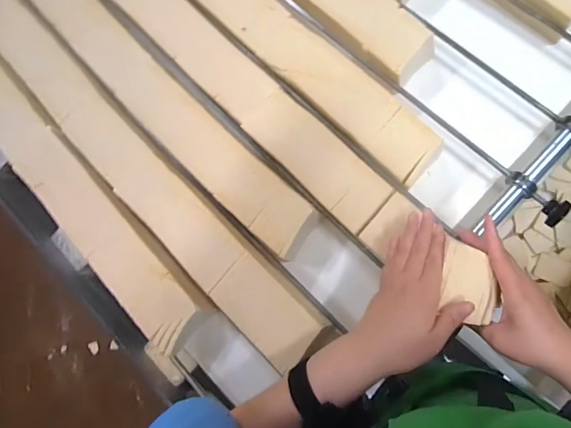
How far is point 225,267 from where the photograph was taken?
0.514 meters

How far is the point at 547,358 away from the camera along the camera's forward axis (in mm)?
332

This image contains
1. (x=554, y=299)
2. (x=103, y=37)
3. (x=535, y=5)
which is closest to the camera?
(x=535, y=5)

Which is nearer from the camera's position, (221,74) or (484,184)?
(484,184)

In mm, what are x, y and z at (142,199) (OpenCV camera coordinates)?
(-188, -19, 569)

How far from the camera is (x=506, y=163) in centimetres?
48.7

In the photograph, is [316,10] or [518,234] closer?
[316,10]

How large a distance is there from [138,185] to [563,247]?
862 mm

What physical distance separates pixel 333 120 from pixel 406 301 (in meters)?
0.252

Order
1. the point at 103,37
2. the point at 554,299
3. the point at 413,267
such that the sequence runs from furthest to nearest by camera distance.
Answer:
the point at 554,299
the point at 103,37
the point at 413,267

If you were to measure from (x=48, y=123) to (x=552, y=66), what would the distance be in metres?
0.715

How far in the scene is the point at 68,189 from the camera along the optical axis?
585 millimetres

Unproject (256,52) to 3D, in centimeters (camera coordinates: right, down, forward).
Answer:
(-3.7, -22.3, 55.5)

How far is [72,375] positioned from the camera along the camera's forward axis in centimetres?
170.7

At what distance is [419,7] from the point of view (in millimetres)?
542

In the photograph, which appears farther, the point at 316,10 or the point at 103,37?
the point at 103,37

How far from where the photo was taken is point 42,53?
640 mm

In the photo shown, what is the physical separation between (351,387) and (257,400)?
0.318 feet

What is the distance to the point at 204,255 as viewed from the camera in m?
0.525

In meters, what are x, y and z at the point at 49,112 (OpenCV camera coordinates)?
(-0.331, -0.146, 0.625)

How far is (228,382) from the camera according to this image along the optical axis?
21.04 inches

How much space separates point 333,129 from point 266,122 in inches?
3.60

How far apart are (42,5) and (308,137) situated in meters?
0.457
